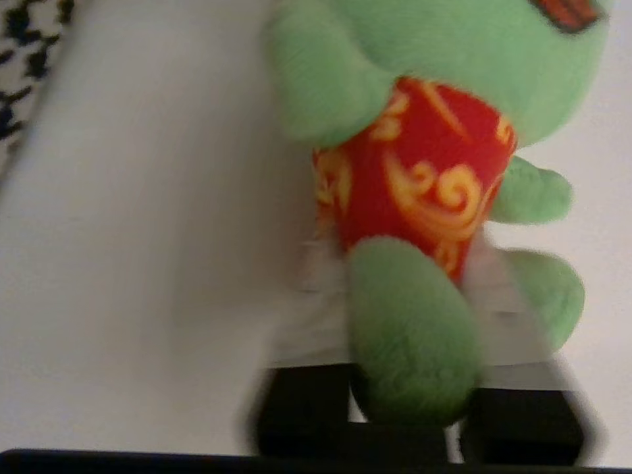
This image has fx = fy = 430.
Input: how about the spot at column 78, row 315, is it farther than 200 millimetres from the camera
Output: no
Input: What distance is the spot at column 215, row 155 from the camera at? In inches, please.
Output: approx. 6.4 inches
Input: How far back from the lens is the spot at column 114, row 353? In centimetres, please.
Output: approx. 14.0 centimetres
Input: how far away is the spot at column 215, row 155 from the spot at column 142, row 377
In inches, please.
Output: approx. 3.2 inches
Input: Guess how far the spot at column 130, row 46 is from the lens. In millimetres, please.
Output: approx. 167 millimetres
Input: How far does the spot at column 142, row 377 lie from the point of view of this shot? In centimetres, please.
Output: approx. 14.0 centimetres
